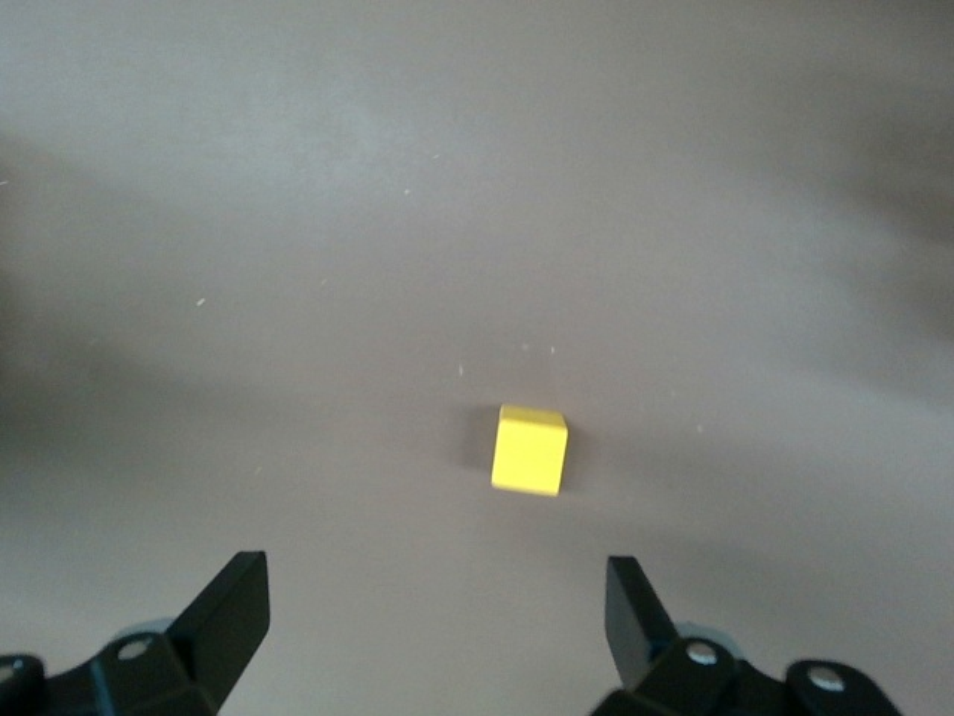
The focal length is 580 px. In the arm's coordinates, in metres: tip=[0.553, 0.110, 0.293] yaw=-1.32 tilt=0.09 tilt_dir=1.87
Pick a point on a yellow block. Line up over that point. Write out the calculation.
Yellow block: at (531, 436)
Spot straight below the gripper: (497, 390)
Error right in the image ~ 0.026 m
Error up in the image ~ -0.023 m
Image right, in the arm's axes = (cos(yaw), sin(yaw)) = (cos(-1.32), sin(-1.32)) = (0.248, -0.969)
Image up, in the arm's axes = (-sin(yaw), cos(yaw)) = (0.969, 0.248)
Move = error right * image right + error up * image up = 0.026 * (0.248, -0.969) + (-0.023) * (0.969, 0.248) = (-0.016, -0.031) m
Target = tip + move = (0.553, 0.110) + (-0.016, -0.031) = (0.537, 0.079) m
Distance to move = sqrt((-0.016)**2 + (-0.031)**2) = 0.035 m
Lined up before the move (within 0.02 m)? 0.035 >= 0.02, so no
